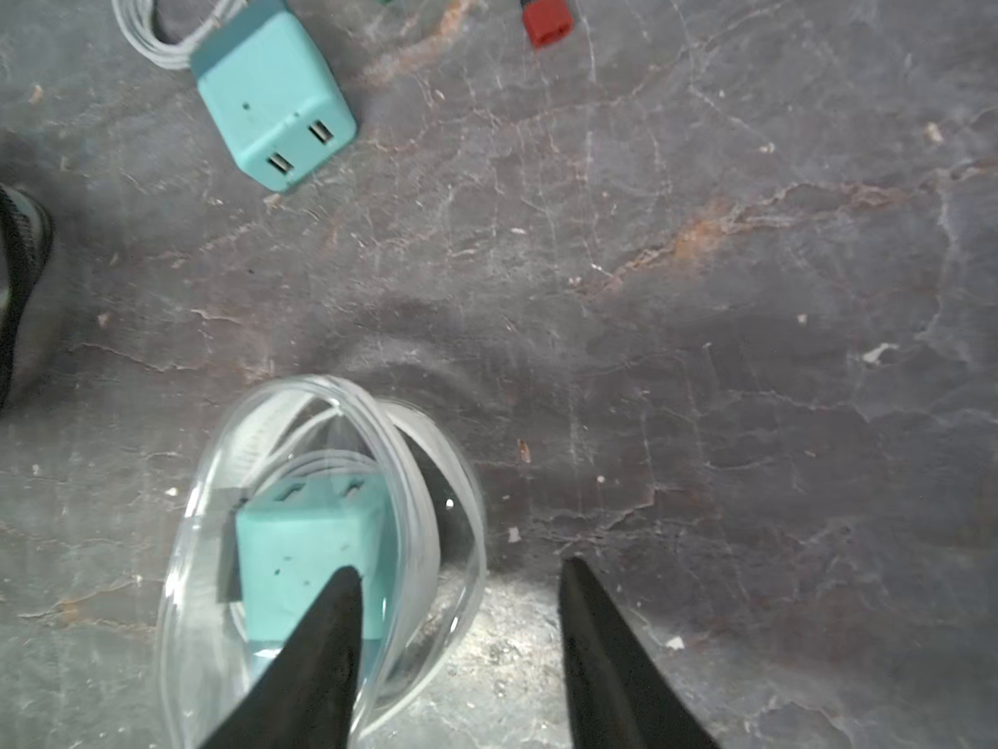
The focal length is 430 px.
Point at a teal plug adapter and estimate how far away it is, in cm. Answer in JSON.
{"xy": [264, 80], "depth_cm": 14.0}
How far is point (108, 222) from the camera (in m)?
0.185
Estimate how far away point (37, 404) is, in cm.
18.7
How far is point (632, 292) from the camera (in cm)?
13.4
